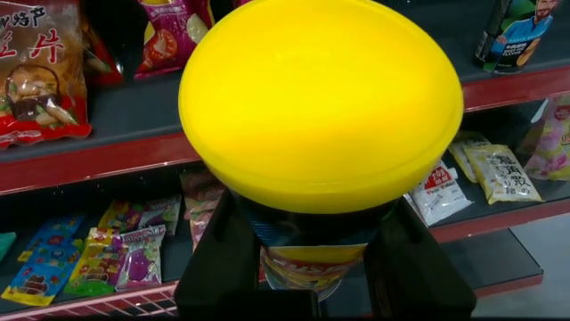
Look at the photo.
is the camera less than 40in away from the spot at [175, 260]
yes
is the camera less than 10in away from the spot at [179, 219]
no
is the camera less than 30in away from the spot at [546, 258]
no
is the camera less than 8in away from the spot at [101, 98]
no
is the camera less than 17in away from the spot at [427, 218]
no
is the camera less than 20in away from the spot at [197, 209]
no
